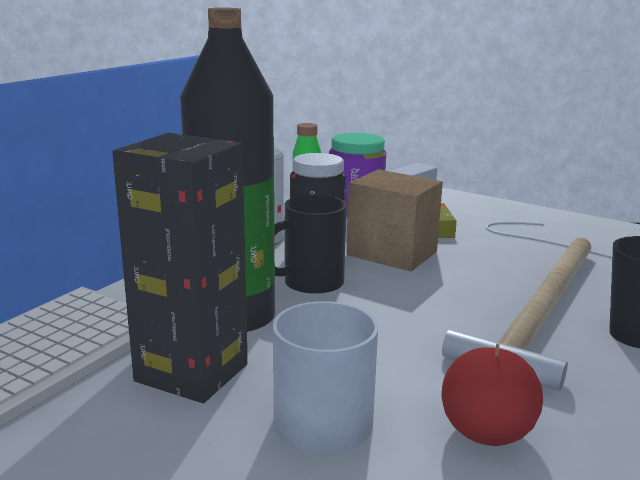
Q1. Is the camera more than 10 inches away from the mug at x=324, y=380? Write 1 for yes and 0 for no.
A1. 1

Q2. Is the camera more than 60 inches away from the box at x=393, y=218? Write 1 for yes and 0 for no.
A2. 0

Q3. Is the camera more than 50 inches away from the hammer at x=530, y=321? Write 1 for yes and 0 for no.
A3. 0

Q4. Is the camera more than 14 inches away from the point at x=341, y=329? Write 1 for yes and 0 for no.
A4. 1

Q5. Is the camera more than 60 inches away from the point at x=477, y=306? Write 1 for yes and 0 for no.
A5. 0

Q6. Is the camera more than 60 inches away from the point at x=252, y=290? Write 1 for yes and 0 for no.
A6. 0

Q7. The box at x=393, y=218 is how far from the mug at x=324, y=380? Report lengths in inches. No need to be exact. Write numbers in words.
A7. Fifteen inches.

Q8. In terms of distance to the camera, which is greater: the point at x=453, y=89 or the point at x=614, y=313?
A8. The point at x=453, y=89.

